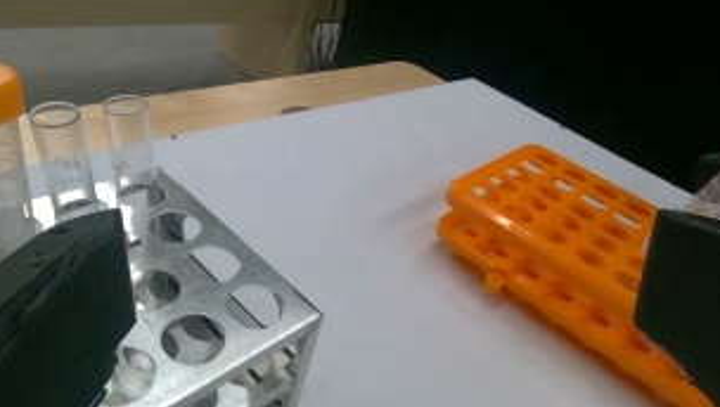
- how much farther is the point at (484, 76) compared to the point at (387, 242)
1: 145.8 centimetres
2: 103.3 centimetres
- 2
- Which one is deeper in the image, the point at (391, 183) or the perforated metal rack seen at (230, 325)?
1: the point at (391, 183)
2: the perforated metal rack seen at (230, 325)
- 1
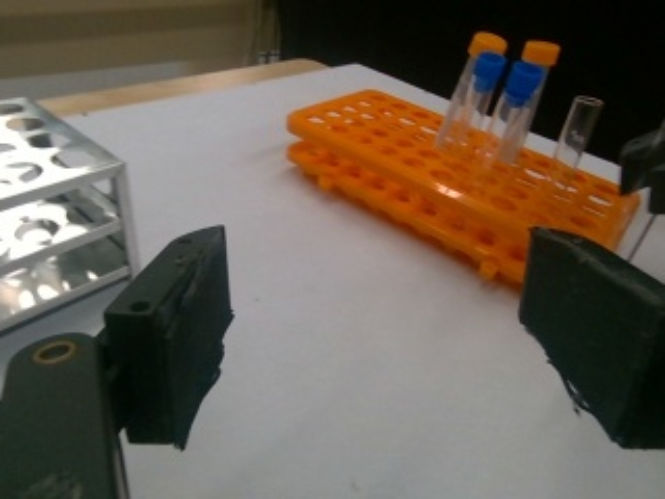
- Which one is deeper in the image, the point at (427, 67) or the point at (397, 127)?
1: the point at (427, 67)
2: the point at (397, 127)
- 1
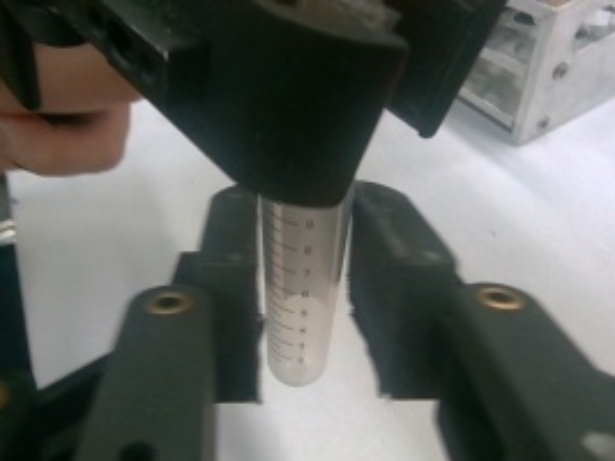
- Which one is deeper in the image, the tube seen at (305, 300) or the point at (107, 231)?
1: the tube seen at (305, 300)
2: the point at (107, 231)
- 2
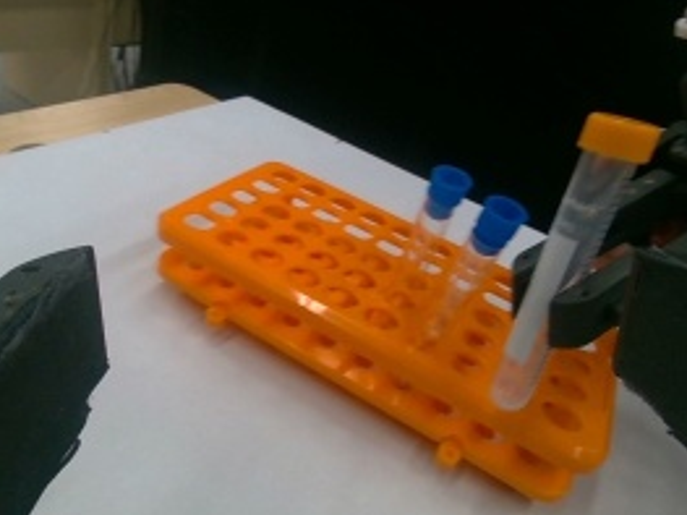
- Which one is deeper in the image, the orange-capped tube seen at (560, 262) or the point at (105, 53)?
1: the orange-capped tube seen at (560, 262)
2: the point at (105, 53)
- 2
